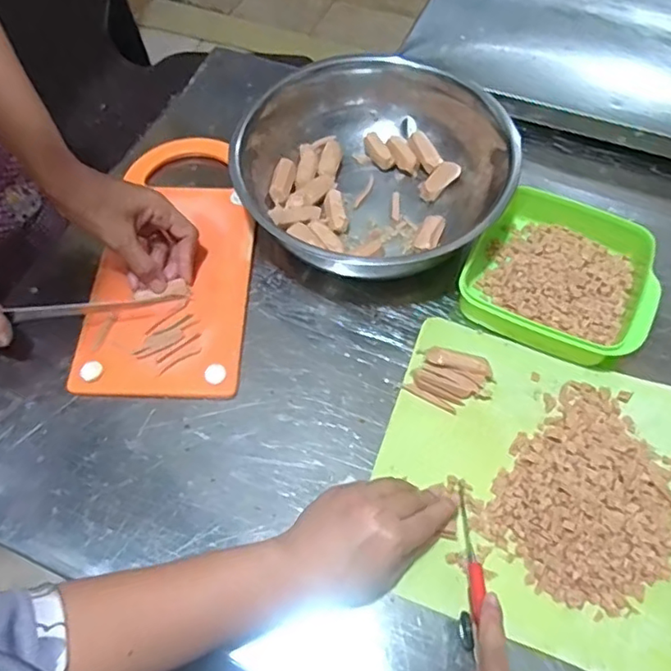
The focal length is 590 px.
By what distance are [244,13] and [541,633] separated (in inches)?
82.76

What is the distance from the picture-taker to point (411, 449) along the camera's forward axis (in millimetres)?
480

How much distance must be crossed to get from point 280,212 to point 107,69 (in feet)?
2.461

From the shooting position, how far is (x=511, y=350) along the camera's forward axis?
52.8 centimetres

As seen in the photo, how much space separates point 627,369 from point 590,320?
0.186 feet

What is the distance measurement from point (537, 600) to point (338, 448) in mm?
184

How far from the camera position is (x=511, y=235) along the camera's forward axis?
0.585 m

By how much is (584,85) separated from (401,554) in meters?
0.532

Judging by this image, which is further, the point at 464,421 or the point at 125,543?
the point at 464,421

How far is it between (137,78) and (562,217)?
930mm

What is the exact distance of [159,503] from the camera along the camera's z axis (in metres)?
0.458

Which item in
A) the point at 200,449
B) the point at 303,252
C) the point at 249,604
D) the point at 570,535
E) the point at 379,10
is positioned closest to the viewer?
the point at 249,604

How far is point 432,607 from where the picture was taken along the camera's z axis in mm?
417

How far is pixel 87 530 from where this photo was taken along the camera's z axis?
44.4 centimetres

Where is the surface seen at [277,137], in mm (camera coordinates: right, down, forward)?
(-59, -202, 599)

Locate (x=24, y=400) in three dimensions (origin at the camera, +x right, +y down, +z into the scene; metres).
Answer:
(-0.265, 0.056, 0.500)

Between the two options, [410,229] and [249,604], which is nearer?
[249,604]

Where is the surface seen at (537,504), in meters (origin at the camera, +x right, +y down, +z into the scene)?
(0.151, 0.126, 0.437)

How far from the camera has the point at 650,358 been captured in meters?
0.526

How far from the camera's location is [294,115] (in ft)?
1.944

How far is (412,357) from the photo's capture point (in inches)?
20.37

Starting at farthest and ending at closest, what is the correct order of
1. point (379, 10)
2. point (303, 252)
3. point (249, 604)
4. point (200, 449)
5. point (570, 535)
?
point (379, 10)
point (303, 252)
point (200, 449)
point (570, 535)
point (249, 604)

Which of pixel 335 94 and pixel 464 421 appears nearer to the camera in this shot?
pixel 464 421
